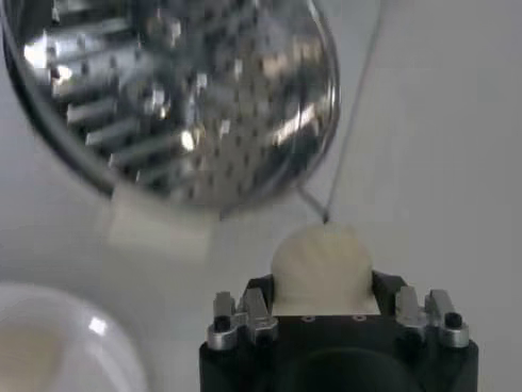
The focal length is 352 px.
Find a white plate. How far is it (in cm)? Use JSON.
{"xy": [94, 331], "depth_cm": 40.1}
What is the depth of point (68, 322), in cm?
38.8
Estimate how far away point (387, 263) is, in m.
0.522
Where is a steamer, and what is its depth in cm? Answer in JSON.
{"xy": [169, 97], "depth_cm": 35.0}
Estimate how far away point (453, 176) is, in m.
0.503
